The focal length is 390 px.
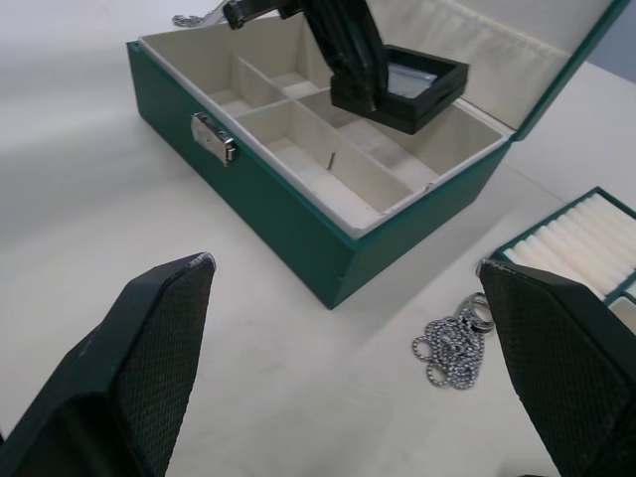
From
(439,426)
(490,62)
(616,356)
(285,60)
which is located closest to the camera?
(616,356)

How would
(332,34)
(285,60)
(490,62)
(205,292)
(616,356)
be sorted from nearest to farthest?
(616,356), (205,292), (332,34), (490,62), (285,60)

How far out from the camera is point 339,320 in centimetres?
22.5

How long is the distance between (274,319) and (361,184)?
0.131 m

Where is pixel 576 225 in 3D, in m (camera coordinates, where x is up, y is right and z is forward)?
(0.010, 0.203, 0.302)

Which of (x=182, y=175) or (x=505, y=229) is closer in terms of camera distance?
(x=182, y=175)

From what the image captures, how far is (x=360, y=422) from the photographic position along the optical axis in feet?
0.617

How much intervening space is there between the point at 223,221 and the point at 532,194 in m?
0.275

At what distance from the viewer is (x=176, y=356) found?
0.251 feet

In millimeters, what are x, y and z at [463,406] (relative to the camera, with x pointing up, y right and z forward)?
(-88, 76, 202)

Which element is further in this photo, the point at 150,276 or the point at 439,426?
the point at 439,426

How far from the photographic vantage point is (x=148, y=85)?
0.279 m

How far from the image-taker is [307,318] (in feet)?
0.723

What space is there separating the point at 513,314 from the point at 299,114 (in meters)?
0.253

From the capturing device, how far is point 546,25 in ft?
0.908

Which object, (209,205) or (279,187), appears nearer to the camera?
(279,187)

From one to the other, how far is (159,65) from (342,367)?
0.231 m

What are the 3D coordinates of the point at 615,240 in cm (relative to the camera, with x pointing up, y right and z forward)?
(-0.3, 22.9, 29.6)

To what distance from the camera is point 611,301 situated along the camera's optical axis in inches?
9.87

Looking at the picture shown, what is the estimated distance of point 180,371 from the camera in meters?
0.078

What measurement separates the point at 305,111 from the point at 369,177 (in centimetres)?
7.3

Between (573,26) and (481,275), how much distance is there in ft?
0.864

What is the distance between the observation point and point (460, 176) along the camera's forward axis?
24.8 cm
